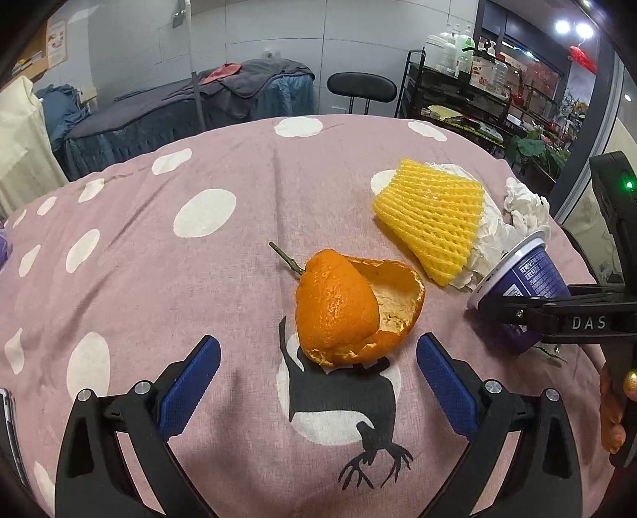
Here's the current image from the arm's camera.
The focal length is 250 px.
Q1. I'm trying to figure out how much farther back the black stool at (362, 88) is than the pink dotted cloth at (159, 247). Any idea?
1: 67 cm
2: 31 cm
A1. 1

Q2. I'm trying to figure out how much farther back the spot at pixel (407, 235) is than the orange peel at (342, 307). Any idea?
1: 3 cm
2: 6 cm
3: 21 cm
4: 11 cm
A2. 2

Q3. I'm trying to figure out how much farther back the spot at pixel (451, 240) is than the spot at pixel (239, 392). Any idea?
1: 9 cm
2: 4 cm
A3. 2

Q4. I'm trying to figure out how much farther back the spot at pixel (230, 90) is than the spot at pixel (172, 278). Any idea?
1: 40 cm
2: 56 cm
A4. 1

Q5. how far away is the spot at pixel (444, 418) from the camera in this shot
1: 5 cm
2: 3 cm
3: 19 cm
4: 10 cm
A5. 4

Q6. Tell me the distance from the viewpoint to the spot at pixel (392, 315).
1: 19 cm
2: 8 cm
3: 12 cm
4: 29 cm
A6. 3

